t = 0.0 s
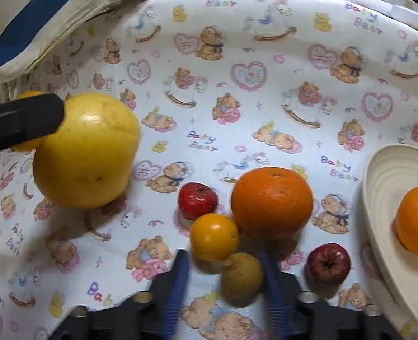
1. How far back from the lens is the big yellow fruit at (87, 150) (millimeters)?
116
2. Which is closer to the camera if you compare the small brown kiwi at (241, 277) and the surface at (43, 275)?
small brown kiwi at (241, 277)
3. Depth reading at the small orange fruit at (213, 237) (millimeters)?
110
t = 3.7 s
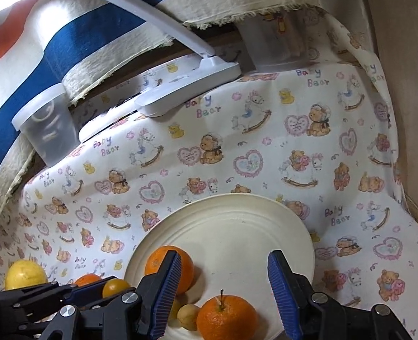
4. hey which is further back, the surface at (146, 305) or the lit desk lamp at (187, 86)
lit desk lamp at (187, 86)
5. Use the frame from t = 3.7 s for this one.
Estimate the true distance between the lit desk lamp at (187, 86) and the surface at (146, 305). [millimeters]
214
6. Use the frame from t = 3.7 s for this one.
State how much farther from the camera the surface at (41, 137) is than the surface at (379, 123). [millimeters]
43
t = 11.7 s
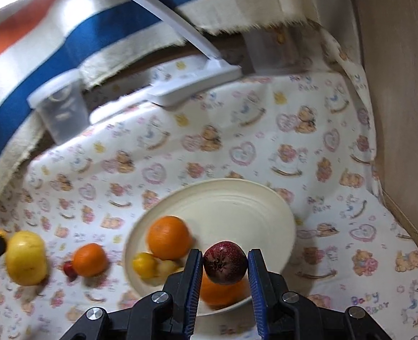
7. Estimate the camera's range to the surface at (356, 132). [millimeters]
269
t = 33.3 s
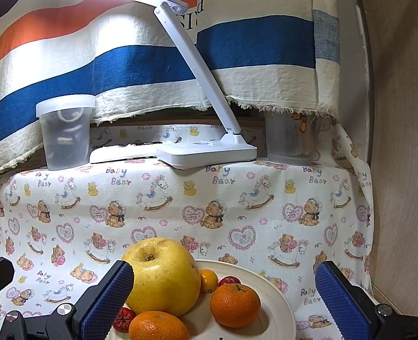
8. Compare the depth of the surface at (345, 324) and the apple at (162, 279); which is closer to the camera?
surface at (345, 324)
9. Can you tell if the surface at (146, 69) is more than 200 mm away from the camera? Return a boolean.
true
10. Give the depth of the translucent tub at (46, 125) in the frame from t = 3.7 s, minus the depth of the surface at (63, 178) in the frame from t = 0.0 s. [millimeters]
142
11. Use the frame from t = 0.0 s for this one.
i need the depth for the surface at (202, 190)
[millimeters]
141
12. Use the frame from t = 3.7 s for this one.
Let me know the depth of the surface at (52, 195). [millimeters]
289
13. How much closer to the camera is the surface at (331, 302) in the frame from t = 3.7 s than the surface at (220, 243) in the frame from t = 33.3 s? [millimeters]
218
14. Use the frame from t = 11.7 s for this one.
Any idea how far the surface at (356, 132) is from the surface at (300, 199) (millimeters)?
136
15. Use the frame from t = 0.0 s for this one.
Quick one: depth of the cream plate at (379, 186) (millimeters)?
143
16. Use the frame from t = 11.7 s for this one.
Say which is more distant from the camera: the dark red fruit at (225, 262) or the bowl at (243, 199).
bowl
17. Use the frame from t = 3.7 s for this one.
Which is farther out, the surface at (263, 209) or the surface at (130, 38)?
surface at (130, 38)
